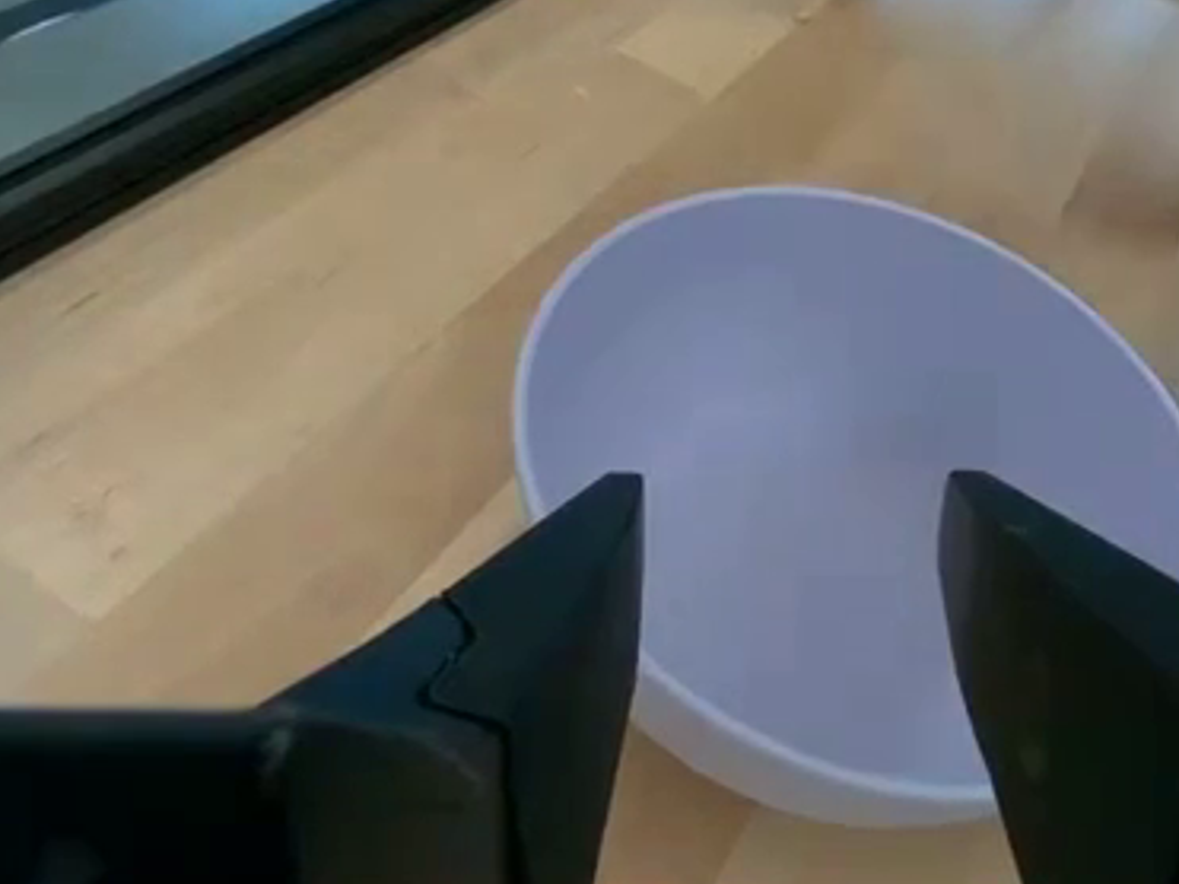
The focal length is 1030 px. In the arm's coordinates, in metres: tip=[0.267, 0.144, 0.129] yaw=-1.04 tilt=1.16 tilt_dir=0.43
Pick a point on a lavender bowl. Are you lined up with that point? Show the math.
Lavender bowl: at (853, 519)
Going straight down, the gripper lands: below the picture
Error right in the picture ≈ 0.063 m
Error up in the picture ≈ 0.105 m
Picture right, in the arm's axes = (cos(yaw), sin(yaw)) = (cos(-1.04), sin(-1.04)) = (0.506, -0.862)
Picture up, in the arm's axes = (-sin(yaw), cos(yaw)) = (0.862, 0.506)
Move = error right × picture right + error up × picture up = 0.063 × (0.506, -0.862) + 0.105 × (0.862, 0.506) = (0.122, -0.001) m
New position = tip + move = (0.267, 0.144) + (0.122, -0.001) = (0.389, 0.143) m
Distance to move = √(0.122² + (-0.001)²) = 0.122 m
Lined up (within 0.02 m)? 0.122 ≥ 0.02, so no
